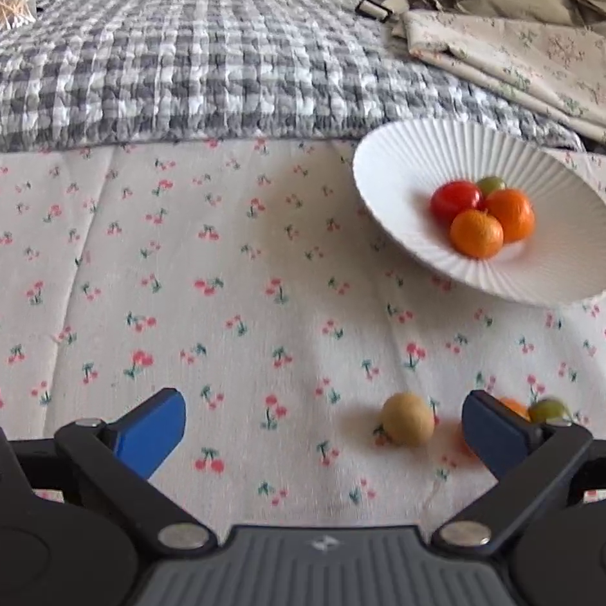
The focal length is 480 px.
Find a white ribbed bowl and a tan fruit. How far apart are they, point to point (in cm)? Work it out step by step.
White ribbed bowl: pixel (575, 262), depth ≈ 31.7 cm
Tan fruit: pixel (408, 418), depth ≈ 22.2 cm
Difference in the image plane ≈ 16.4 cm
Depth difference = 31.7 − 22.2 = 9.5 cm
Total distance = √(difference in the image plane² + depth difference²) = √(16.4² + 9.5²) = 19.0 cm
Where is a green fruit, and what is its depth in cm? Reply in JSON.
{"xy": [493, 185], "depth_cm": 35.7}
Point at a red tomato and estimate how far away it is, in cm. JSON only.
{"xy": [454, 199], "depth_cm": 33.5}
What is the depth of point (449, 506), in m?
0.209
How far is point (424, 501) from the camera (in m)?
0.210
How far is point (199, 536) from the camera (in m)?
0.061
